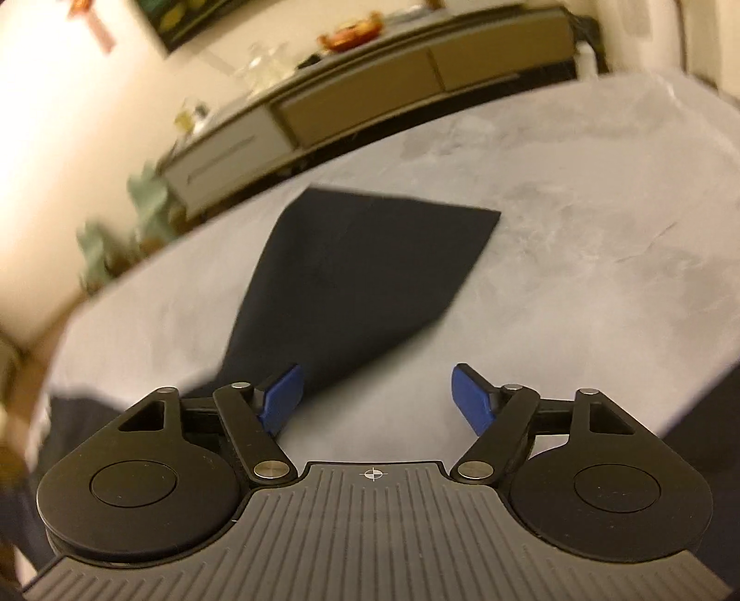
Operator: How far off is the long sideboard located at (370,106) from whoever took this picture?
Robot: Looks like 41.9 inches.
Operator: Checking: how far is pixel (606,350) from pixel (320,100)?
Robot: ~46.4 inches
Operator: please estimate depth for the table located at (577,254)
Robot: Approximately 7.0 inches.
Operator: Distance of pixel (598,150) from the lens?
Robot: Estimated at 8.6 inches.
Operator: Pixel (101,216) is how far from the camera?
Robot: Depth: 65.3 inches.
